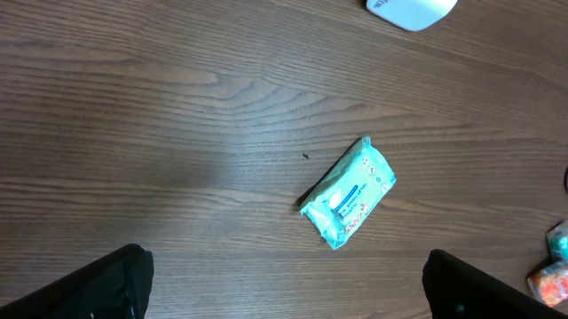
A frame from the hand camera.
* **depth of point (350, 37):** 35.1 cm
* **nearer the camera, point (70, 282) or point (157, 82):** point (70, 282)
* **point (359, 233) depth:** 38.0 cm
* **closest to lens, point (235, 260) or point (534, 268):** point (235, 260)
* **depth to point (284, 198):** 34.2 cm
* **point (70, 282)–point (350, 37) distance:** 36.0 cm
